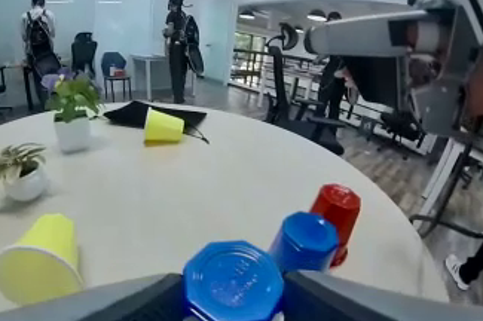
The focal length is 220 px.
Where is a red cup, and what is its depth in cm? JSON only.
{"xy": [339, 204], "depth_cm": 21.4}
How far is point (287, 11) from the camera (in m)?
4.337
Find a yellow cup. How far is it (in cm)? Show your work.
Pixel: (164, 127)
Edges: (146, 125), (182, 134)
Size in the image = sqrt((182 - 146)^2 + (134 - 125)^2) = 37 px
Actual size: about 7.6 cm
Distance = focal length * actual size / size in the image = 220 * 7.6 / 37 = 45.2 cm
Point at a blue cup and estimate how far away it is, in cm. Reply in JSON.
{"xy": [305, 242], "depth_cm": 16.1}
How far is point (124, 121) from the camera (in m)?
0.537
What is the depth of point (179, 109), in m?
0.703
